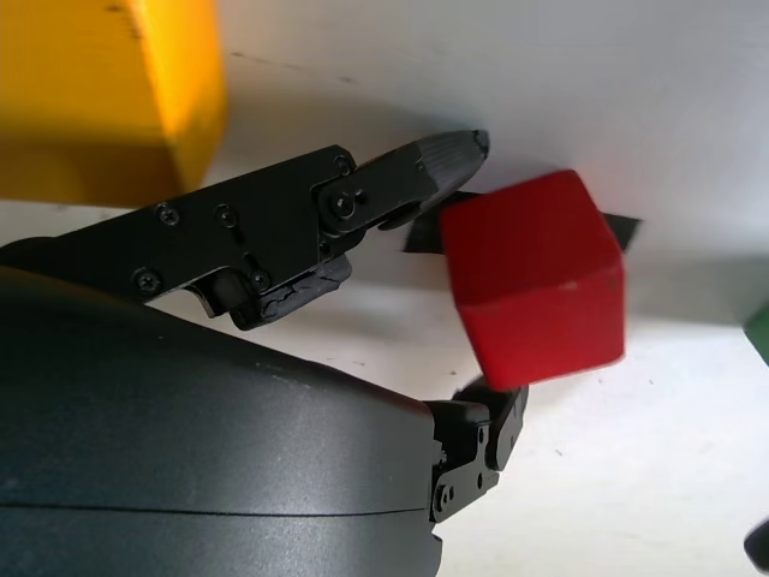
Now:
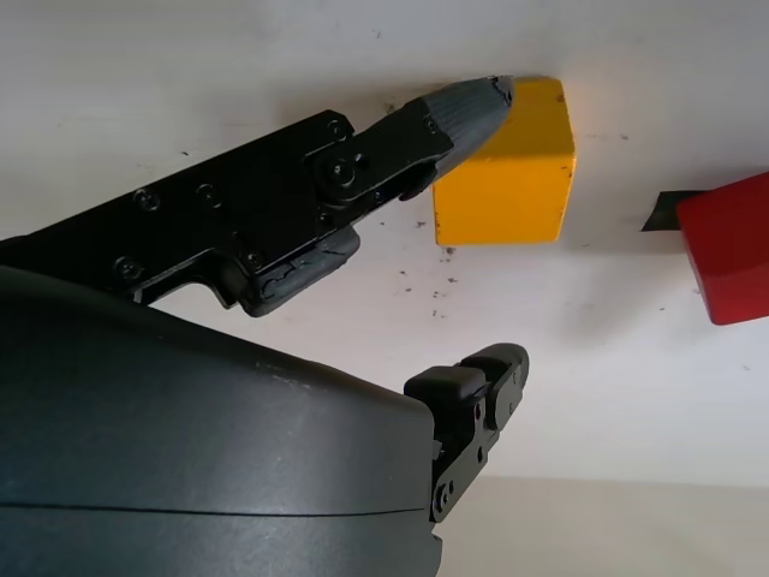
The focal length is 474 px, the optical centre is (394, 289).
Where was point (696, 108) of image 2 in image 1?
[441, 47]
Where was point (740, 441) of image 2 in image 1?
[558, 528]
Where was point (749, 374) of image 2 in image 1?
[558, 452]
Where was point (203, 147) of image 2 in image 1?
out of view
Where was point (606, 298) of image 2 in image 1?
[378, 351]
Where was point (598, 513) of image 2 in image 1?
out of view
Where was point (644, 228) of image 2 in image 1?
[407, 247]
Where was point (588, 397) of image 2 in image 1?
hidden
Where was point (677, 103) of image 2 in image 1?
[413, 33]
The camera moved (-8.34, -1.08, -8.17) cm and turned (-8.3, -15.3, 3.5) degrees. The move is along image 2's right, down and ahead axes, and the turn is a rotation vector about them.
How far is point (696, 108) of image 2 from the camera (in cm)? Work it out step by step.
In image 1: (441, 47)
Lens distortion: small
With the camera's turn undone = (441, 47) rotated by (8.3, 15.3, -3.5) degrees = (567, -75)
Shift in y = -75 − 108 = -183 px
Pixels from centre = -75 − 289 = -364 px
Depth = (focal length × move down − pixels from centre × move ahead) / shift = (474 × (-1.08) − (-364) × (-8.17)) / (-183) = (-511.92 − 2973.88) / (-183) = -3485.8 / (-183) = 19.0 cm
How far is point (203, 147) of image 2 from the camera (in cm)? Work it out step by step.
In image 1: out of view, so can't triangulate
Estimated depth ≈ 22.3 cm
